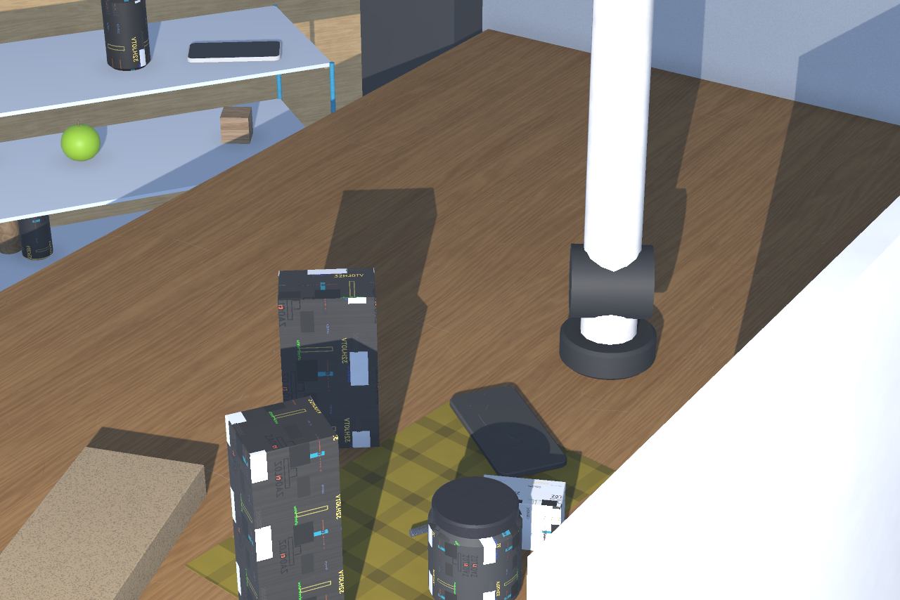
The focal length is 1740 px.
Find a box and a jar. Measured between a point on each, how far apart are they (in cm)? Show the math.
Box: pixel (332, 348), depth ≈ 177.0 cm
Jar: pixel (474, 541), depth ≈ 155.1 cm
Difference across the image ≈ 21.8 cm
Depth difference = 177.0 − 155.1 = 21.9 cm
Straight-line distance = √(difference across the image² + depth difference²) = √(21.8² + 21.9²) = 30.9 cm
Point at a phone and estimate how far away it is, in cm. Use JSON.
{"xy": [508, 432], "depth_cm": 184.2}
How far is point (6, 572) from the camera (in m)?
1.588
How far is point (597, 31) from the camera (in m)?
1.814
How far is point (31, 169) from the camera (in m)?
2.924
